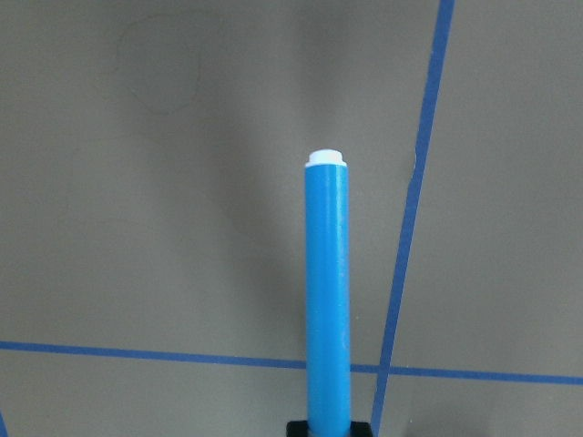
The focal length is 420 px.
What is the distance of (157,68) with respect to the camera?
309 millimetres

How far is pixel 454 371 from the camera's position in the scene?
1.331ft

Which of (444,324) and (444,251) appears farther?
(444,324)

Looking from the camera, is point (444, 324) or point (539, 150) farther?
point (444, 324)

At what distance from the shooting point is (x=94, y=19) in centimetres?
29.8

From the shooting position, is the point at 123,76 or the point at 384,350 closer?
the point at 123,76

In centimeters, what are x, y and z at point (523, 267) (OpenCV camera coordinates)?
(19.8, 4.3, 35.9)

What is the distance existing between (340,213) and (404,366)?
1.040 feet

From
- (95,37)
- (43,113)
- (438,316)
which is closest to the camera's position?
(95,37)

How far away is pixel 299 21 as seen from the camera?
0.961ft

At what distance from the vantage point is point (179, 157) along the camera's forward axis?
0.34 m

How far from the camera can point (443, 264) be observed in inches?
14.22

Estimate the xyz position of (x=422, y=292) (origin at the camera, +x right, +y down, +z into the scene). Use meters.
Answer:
(0.116, 0.067, 0.373)

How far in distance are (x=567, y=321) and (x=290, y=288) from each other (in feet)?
0.83

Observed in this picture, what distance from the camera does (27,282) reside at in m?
0.39

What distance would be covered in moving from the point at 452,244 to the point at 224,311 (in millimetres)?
211

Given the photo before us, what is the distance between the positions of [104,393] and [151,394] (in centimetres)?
5.0

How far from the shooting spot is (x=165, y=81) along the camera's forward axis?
312 millimetres

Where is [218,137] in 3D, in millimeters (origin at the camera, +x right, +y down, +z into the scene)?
(-57, -62, 327)

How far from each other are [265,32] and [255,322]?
0.25 meters

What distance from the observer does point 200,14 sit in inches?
11.57

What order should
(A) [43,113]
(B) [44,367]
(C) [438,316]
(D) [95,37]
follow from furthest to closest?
(B) [44,367], (C) [438,316], (A) [43,113], (D) [95,37]

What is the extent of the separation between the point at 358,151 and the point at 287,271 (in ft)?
0.40
